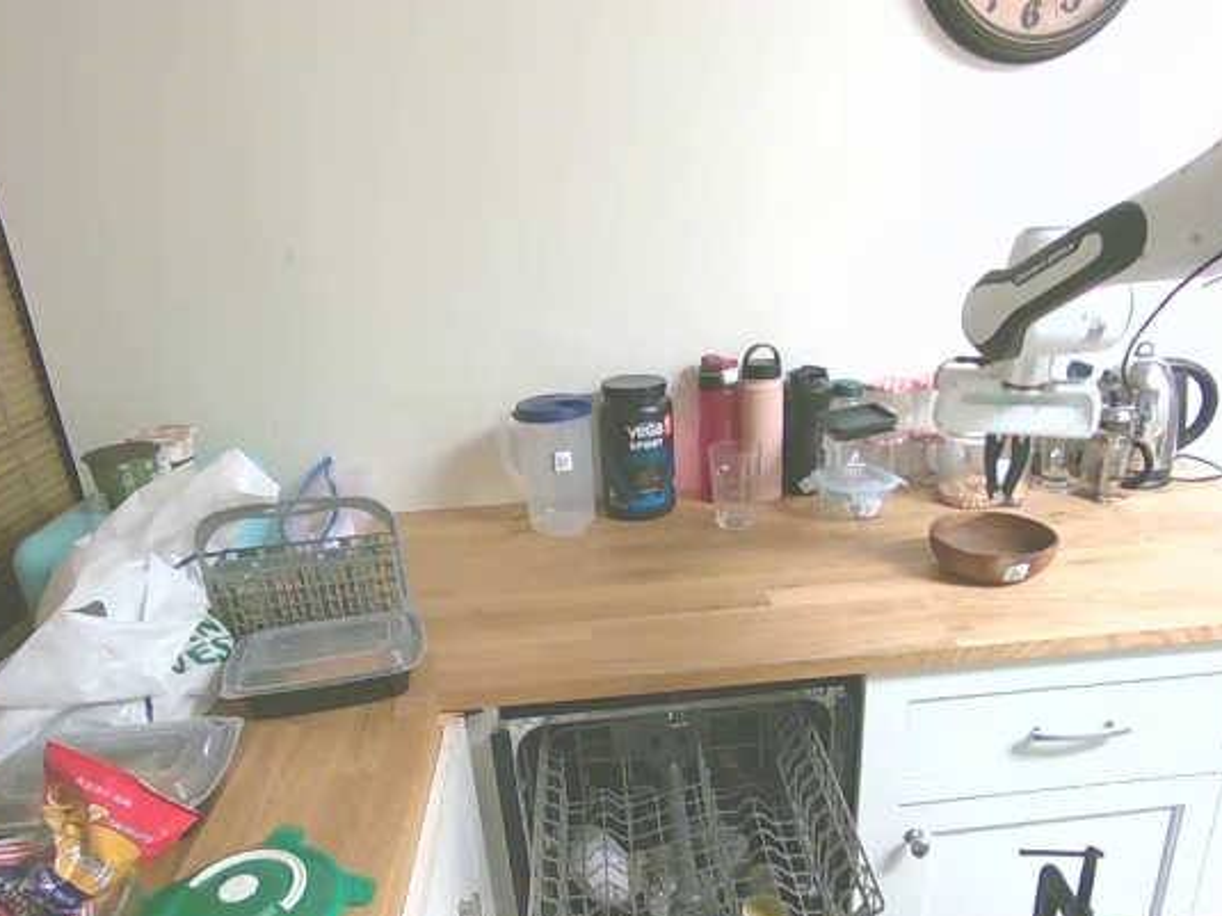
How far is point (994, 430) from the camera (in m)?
1.170
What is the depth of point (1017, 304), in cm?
94.9
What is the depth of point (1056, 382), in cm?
111.2
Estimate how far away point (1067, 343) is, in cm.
99.5
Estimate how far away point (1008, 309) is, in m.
0.962
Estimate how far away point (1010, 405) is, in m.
1.155
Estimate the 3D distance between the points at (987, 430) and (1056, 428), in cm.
8.2
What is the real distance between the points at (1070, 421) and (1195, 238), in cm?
38.7
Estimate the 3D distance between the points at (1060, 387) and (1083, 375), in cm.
2.8
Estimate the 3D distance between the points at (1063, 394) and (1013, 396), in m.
0.057
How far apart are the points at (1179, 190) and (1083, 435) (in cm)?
41.4
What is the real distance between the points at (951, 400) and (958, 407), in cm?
1.3
